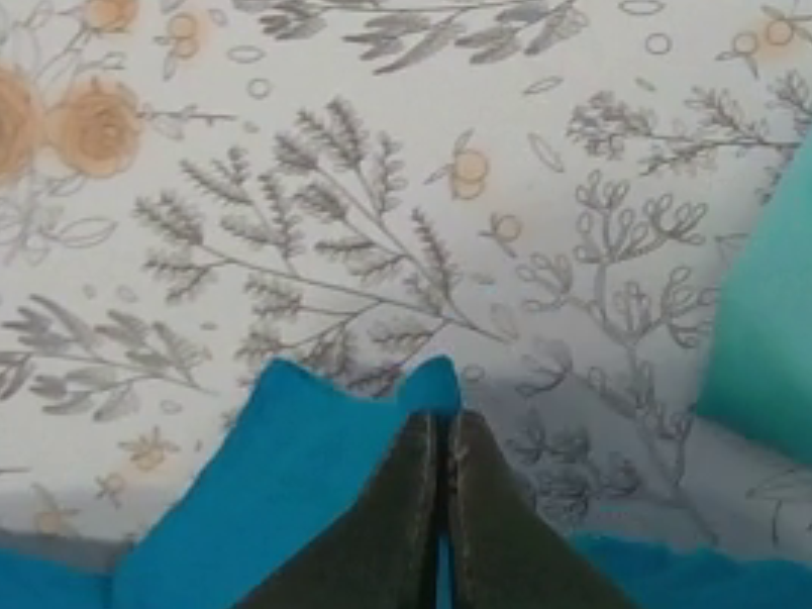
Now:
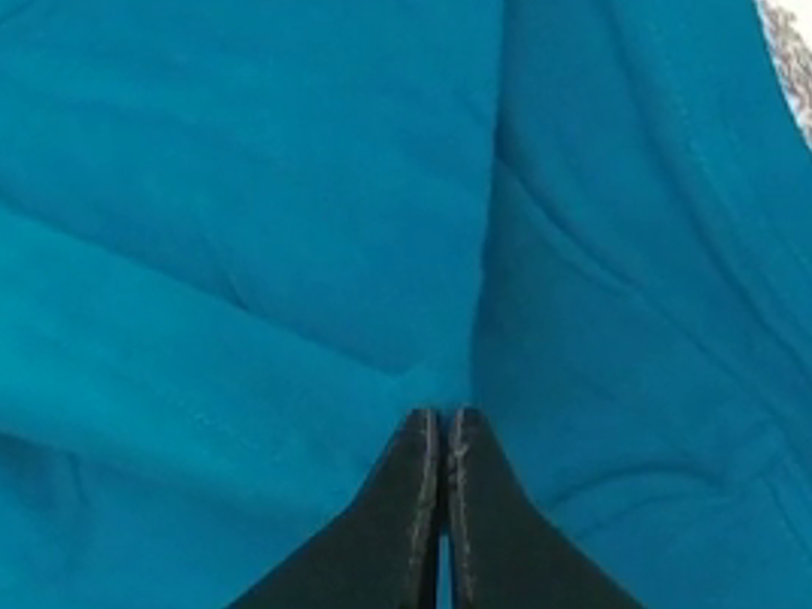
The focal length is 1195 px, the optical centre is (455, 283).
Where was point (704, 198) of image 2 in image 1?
out of view
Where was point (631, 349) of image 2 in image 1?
out of view
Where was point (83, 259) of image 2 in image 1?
out of view
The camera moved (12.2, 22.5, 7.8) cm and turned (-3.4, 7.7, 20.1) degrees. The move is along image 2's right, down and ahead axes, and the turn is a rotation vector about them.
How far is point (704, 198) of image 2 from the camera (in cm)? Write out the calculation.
Match in image 1: out of view, so can't triangulate
Depth by eye ≈ 24.8 cm
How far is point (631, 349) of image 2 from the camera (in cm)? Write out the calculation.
Match in image 1: out of view, so can't triangulate
Depth by eye ≈ 25.3 cm
